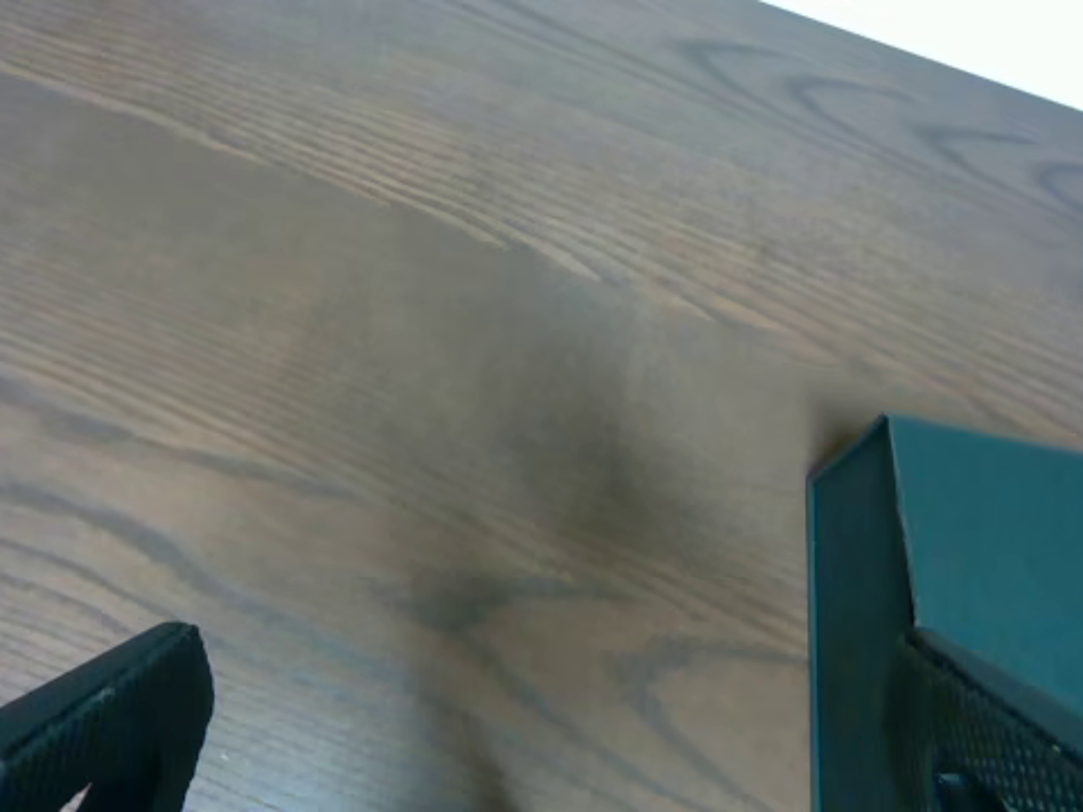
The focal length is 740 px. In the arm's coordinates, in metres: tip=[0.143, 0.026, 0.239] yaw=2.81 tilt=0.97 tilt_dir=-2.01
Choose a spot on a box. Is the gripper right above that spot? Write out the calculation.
Box: at (1023, 562)
Where the gripper would land: (445, 764)
Error right in the picture ~ 0.232 m
Error up in the picture ~ 0.075 m
Picture right, in the arm's axes = (cos(yaw), sin(yaw)) = (cos(2.81), sin(2.81)) = (-0.946, 0.326)
Picture up, in the arm's axes = (-sin(yaw), cos(yaw)) = (-0.326, -0.946)
Move = error right * picture right + error up * picture up = 0.232 * (-0.946, 0.326) + 0.075 * (-0.326, -0.946) = (-0.244, 0.005) m
Goal = tip + move = (0.143, 0.026) + (-0.244, 0.005) = (-0.101, 0.031) m
Length of the move = sqrt((-0.244)**2 + 0.005**2) = 0.244 m
Lined up (within 0.02 m)? 0.244 >= 0.02, so no
